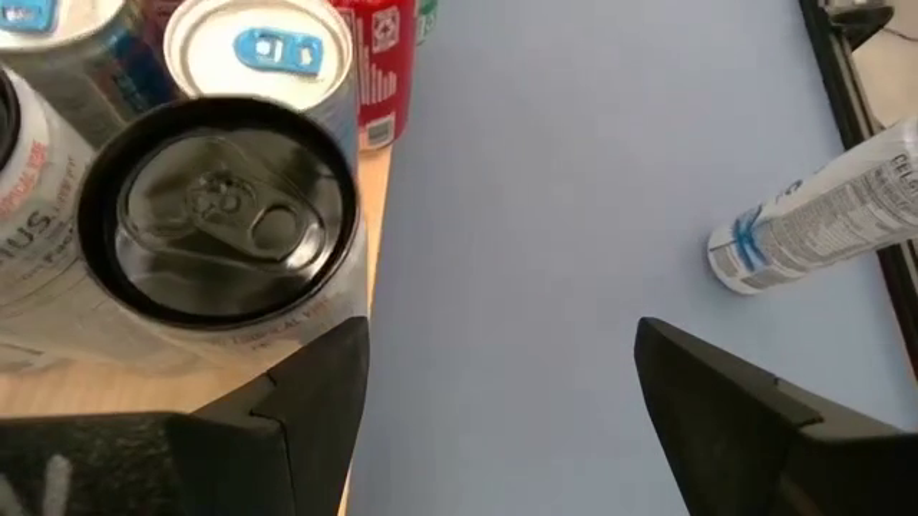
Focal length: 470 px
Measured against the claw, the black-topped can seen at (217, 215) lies left.
